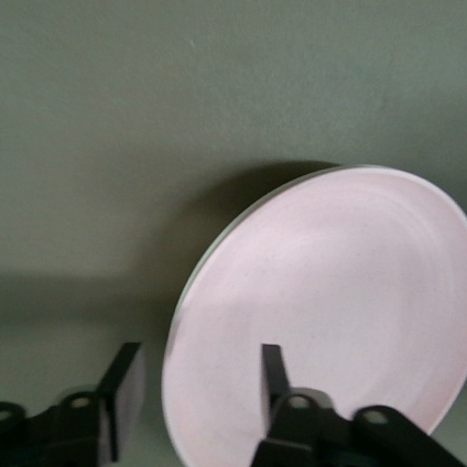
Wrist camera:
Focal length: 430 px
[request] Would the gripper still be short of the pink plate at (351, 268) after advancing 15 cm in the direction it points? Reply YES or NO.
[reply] NO
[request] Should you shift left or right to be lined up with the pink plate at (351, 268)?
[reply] Right
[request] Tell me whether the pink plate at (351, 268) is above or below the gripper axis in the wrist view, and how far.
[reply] Up: 3 cm
